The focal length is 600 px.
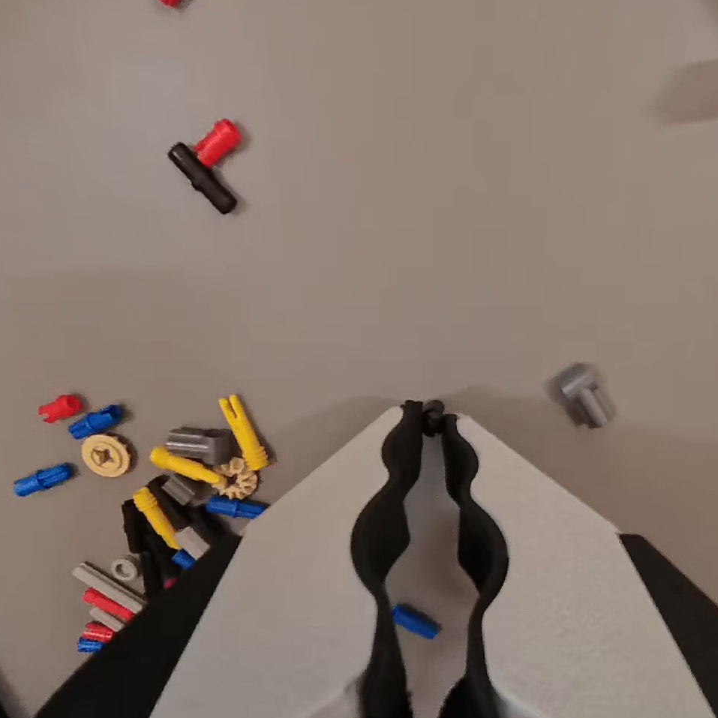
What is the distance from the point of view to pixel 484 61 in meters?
0.14

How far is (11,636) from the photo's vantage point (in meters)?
0.20

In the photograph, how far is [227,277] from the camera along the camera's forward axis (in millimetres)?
161

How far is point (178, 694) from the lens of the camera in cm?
6.7

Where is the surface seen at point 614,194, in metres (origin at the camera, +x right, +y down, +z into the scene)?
(0.059, -0.035, 0.140)

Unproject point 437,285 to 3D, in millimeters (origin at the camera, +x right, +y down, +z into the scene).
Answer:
(21, -16, 152)

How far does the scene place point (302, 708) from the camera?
6.3cm

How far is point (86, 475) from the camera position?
0.600ft

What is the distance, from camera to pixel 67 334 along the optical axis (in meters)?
0.17

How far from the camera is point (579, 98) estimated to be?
13.7 cm

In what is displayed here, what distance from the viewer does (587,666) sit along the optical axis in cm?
6.4
